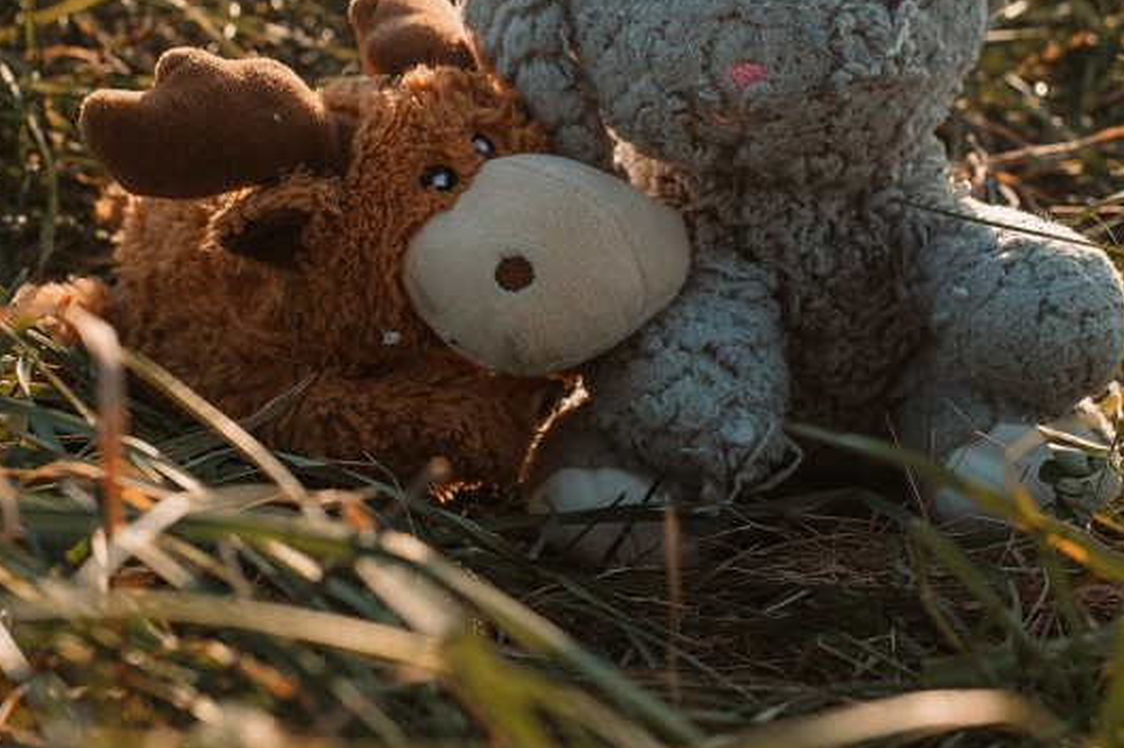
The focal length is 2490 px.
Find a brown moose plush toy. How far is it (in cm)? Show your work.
Location: (364, 247)
Endpoints: (107, 194), (663, 304)
Span in the image = √((663 − 107)² + (304 − 194)²) = 567 px
Physical span ≈ 17.6 cm
Distance from the camera = focal length × physical span ÷ span in the image = 2490 × 17.6 ÷ 567 = 77.3 cm
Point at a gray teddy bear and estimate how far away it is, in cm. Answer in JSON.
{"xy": [791, 137], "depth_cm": 76.8}
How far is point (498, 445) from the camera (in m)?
0.786
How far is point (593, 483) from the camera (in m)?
0.775
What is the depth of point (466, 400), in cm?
78.4
